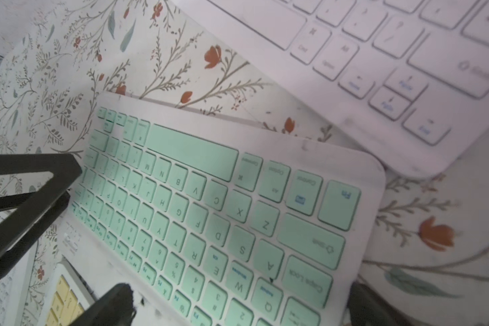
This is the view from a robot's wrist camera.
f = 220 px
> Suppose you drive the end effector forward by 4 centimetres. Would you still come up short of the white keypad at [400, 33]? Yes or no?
Yes.
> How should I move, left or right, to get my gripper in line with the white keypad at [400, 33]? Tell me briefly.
right
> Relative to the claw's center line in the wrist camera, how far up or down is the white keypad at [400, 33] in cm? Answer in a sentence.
Shift 9.5 centimetres up to line up.
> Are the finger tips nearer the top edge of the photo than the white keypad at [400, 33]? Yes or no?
No.
